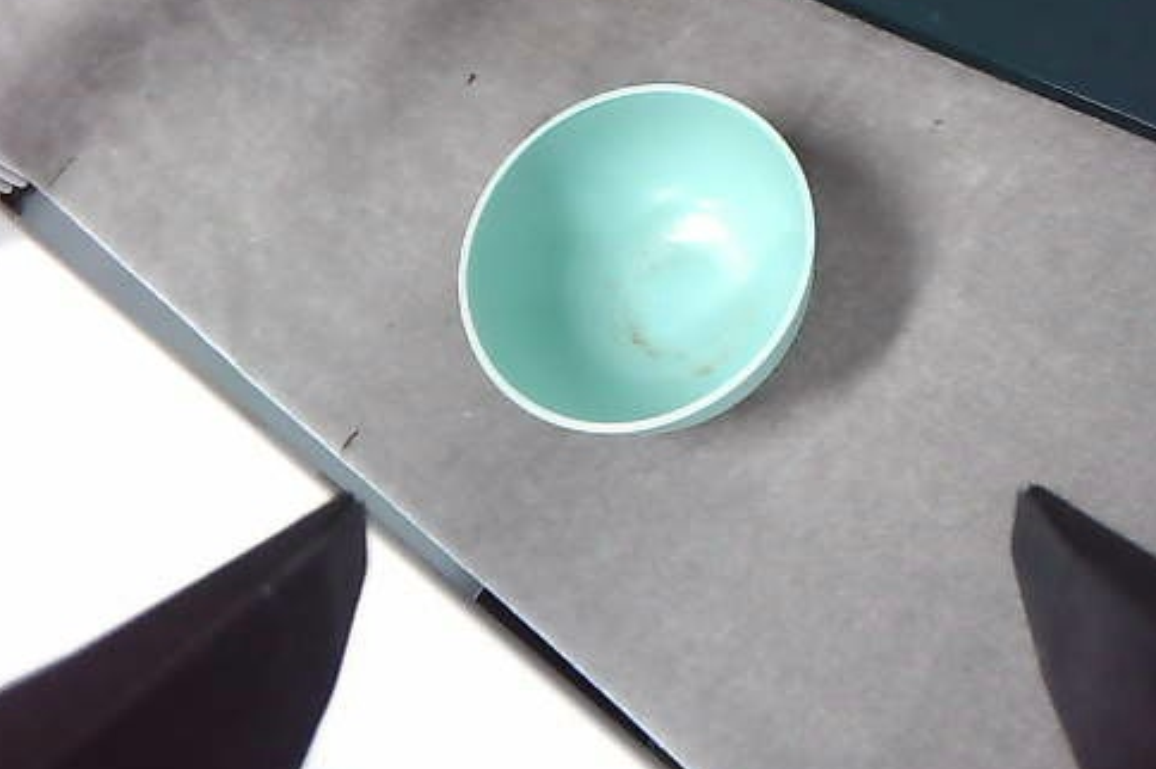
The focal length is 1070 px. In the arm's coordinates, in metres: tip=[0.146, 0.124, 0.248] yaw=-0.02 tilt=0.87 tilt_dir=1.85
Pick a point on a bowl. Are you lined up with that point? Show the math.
Bowl: pixel (636, 263)
Spot straight below the gripper: (940, 691)
Gap right in the image ≈ -0.096 m
Gap up in the image ≈ 0.147 m
Image right, in the arm's axes = (cos(yaw), sin(yaw)) = (cos(-0.02), sin(-0.02)) = (1.000, -0.020)
Image up, in the arm's axes = (-sin(yaw), cos(yaw)) = (0.020, 1.000)
Move = gap right * image right + gap up * image up = -0.096 * (1.000, -0.020) + 0.147 * (0.020, 1.000) = (-0.093, 0.149) m
Target = tip + move = (0.146, 0.124) + (-0.093, 0.149) = (0.053, 0.273) m
Length of the move = sqrt((-0.093)^2 + 0.149^2) = 0.176 m
Lined up (within 0.02 m)? 0.176 >= 0.02, so no
